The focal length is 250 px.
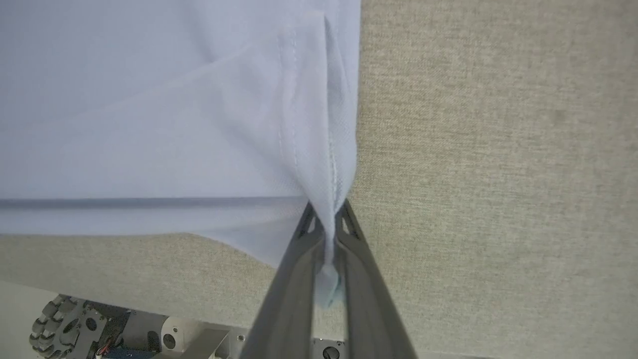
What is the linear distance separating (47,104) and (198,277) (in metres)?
0.14

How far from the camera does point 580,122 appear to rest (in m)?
0.11

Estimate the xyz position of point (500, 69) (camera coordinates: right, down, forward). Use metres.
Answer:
(0.081, -0.049, 0.108)

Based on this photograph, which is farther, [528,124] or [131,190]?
[131,190]

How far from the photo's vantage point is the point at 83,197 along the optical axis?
0.452 feet

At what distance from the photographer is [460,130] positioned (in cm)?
11.2

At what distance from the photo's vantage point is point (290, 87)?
0.10 metres

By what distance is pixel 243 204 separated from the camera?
0.13 metres

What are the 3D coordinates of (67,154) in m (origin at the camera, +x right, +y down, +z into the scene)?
(-0.145, -0.013, 0.135)

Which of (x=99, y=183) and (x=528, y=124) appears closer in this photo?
(x=528, y=124)

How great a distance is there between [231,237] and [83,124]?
10.5cm

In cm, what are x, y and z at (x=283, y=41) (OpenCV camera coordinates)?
(-1.6, -5.9, 10.6)

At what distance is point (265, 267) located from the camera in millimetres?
142

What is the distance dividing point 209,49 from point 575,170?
183mm

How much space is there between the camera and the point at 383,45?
4.36 inches

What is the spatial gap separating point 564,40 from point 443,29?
55 mm

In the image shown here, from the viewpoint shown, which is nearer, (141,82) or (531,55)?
(531,55)

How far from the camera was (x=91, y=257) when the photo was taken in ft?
0.52

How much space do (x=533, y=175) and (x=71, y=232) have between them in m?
0.26

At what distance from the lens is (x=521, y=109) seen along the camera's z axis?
10.9 cm
